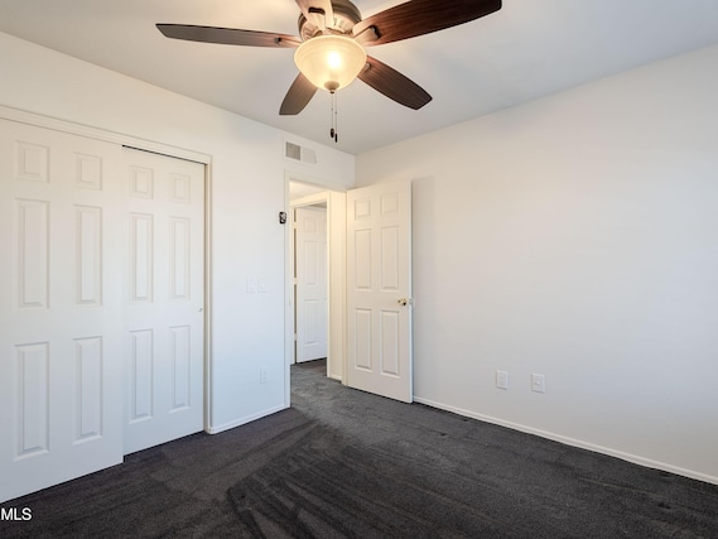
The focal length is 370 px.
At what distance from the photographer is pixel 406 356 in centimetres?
346

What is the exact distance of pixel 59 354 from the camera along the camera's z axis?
210 centimetres

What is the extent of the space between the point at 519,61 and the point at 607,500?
2.54 m

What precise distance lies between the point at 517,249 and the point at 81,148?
307 cm

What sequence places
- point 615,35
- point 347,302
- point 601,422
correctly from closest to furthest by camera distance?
point 615,35 < point 601,422 < point 347,302

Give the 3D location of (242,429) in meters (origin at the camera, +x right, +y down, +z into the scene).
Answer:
(-0.91, 1.25, 2.85)

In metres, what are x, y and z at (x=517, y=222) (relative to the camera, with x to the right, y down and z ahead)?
(1.23, -0.36, 2.93)

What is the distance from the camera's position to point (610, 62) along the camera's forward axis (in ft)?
7.72

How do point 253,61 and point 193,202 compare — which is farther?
point 193,202

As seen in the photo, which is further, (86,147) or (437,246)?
(437,246)

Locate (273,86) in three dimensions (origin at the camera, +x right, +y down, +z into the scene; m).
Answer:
(-0.59, -1.25, 2.51)

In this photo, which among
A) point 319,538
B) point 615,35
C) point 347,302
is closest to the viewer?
point 319,538

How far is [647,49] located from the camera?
2.23 metres

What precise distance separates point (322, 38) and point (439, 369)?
109 inches

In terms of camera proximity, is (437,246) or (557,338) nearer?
(557,338)

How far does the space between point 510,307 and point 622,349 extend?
746mm

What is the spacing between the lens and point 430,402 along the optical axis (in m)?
3.41

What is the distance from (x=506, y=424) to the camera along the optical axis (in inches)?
117

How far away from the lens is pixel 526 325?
2.88m

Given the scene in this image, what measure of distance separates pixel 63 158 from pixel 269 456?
2241 mm

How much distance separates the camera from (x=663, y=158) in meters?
2.36

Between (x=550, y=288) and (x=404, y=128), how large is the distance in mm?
1800

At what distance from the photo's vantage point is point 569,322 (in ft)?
8.83
